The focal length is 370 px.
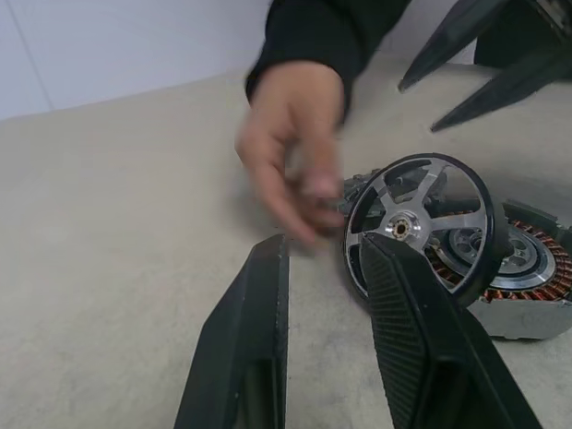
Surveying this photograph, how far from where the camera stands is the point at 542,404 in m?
0.14

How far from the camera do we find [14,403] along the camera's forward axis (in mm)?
151

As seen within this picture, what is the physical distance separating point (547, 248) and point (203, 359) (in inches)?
7.62

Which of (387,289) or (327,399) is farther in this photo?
(327,399)

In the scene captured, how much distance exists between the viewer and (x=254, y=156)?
218 mm

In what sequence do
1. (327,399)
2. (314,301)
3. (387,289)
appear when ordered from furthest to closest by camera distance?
1. (314,301)
2. (327,399)
3. (387,289)

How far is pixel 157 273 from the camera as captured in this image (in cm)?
21.3

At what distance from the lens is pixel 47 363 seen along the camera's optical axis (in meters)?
0.17

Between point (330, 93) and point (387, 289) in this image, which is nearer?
point (387, 289)

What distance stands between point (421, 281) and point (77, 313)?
0.19 meters

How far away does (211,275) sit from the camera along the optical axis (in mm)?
210

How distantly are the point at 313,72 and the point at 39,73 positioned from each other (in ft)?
1.74

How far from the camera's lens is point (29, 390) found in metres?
0.15

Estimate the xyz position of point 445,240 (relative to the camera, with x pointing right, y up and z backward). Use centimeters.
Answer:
(8.2, -1.3, -18.6)

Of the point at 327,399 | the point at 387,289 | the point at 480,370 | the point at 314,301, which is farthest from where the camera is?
the point at 314,301

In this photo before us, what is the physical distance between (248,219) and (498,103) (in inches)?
6.41

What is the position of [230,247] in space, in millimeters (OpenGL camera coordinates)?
(-35, -21, -230)

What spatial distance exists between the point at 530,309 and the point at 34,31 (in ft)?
2.25

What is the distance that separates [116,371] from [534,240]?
0.22 meters

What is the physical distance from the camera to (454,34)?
15.7 centimetres

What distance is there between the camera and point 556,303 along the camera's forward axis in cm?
15.9

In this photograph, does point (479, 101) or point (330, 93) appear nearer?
point (479, 101)

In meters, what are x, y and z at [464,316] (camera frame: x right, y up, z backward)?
(0.032, -0.019, -0.065)
